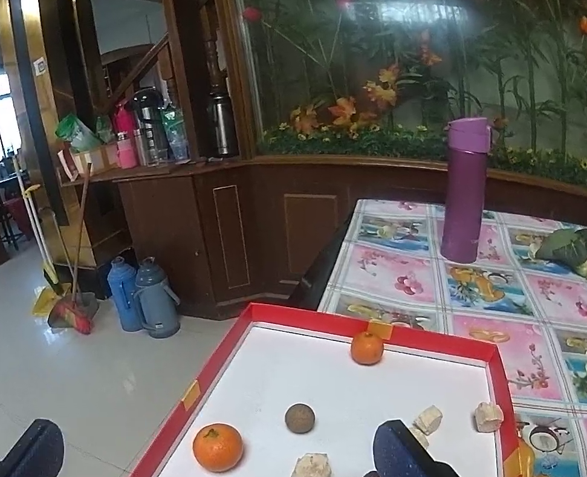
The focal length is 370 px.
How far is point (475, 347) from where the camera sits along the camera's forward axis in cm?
32.9

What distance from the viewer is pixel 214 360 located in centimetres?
30.6

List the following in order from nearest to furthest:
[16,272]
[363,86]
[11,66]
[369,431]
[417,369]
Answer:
[369,431] < [417,369] < [363,86] < [11,66] < [16,272]

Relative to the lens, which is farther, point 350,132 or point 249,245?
point 249,245

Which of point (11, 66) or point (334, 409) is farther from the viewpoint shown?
point (11, 66)

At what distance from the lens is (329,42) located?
1.371 meters

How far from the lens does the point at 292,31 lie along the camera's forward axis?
1.392 metres

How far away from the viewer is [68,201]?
180.9 centimetres

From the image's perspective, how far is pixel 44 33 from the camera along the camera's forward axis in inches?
57.88

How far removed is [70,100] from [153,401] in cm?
165.8

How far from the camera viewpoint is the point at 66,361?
58.03 inches

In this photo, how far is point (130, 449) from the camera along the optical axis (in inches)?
40.76

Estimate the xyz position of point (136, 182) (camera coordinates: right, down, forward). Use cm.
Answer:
(-69.4, -27.3, 157.7)

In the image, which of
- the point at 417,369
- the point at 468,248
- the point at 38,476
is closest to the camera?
the point at 38,476

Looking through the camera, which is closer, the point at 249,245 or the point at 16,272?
the point at 249,245

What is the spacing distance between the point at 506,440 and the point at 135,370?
1529 mm

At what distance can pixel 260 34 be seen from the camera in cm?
142.8

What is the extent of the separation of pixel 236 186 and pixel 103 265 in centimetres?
101.5

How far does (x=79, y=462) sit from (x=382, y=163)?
156.8 centimetres

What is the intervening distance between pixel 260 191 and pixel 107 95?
1200 mm

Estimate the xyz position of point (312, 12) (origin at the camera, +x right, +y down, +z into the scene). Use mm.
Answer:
(125, -931, 1335)

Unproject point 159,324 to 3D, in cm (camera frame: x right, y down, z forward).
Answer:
(-61.8, 39.2, 161.8)

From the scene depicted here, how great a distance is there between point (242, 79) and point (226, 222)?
0.636 metres
